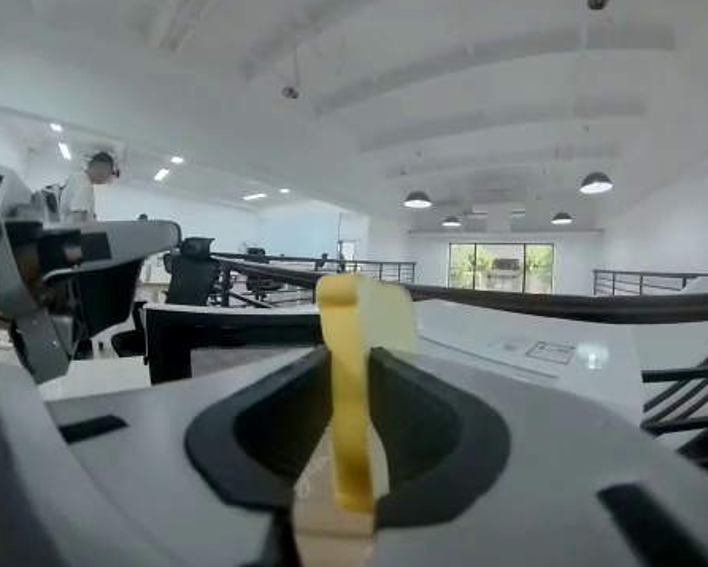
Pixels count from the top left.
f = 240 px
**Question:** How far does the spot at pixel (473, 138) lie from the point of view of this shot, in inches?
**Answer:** About 153.4in.

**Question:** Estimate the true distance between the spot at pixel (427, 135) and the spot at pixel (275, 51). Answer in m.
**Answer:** Roughly 3.113m.

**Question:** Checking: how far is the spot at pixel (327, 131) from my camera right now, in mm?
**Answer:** I'd estimate 4129mm.

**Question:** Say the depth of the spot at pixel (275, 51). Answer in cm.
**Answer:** Depth: 203.8cm.

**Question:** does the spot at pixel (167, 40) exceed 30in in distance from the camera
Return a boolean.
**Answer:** true

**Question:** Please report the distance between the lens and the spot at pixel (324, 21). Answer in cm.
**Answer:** Close to 162.0cm.

